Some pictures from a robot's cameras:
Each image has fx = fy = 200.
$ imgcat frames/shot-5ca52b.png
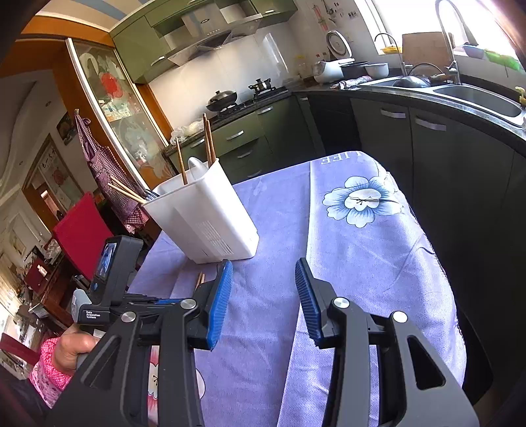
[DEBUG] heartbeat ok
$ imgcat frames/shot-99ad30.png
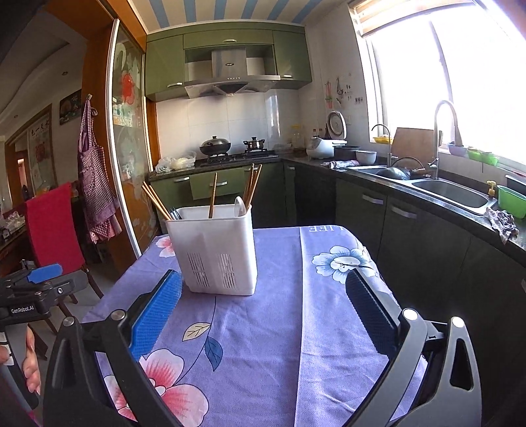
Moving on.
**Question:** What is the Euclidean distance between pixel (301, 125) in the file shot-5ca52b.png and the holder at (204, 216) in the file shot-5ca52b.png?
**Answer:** Looks like 170.2 centimetres.

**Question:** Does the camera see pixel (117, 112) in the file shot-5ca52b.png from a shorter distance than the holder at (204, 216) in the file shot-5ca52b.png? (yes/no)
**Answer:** no

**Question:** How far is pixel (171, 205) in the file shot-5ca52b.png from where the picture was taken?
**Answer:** Estimated at 26.9 centimetres.

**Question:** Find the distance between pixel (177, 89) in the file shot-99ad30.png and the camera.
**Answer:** It's roughly 157.5 centimetres from the lens.

